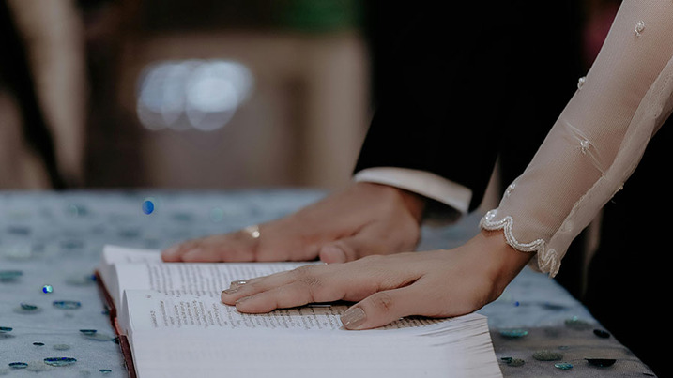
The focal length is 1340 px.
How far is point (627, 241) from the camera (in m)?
1.01
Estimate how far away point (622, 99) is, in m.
0.75
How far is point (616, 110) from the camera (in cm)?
74.9
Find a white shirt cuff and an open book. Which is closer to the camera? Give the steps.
White shirt cuff: at (420, 185), depth: about 97.6 cm
Open book: at (280, 344), depth: about 65.5 cm
Compare the depths: 65.5 < 97.6
Answer: open book
